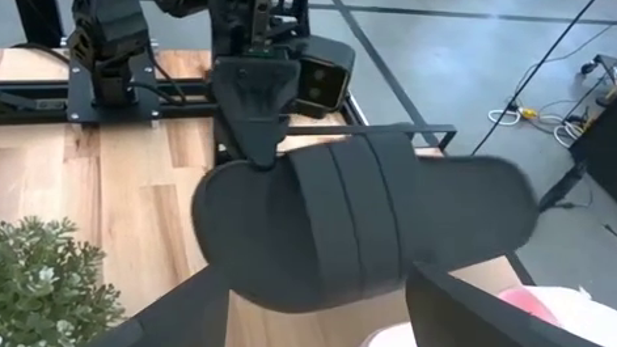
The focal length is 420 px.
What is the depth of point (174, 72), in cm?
71.1
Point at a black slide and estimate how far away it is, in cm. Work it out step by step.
Location: (322, 224)
Opposite edges: (348, 139), (381, 292)
Size in the image = √((381 − 348)² + (292 − 139)²) = 157 px
True size ≈ 9.7 cm
Depth = focal length × true size / size in the image = 420 × 9.7 / 157 = 25.9 cm
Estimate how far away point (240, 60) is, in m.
0.283
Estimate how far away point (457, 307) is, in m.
0.080
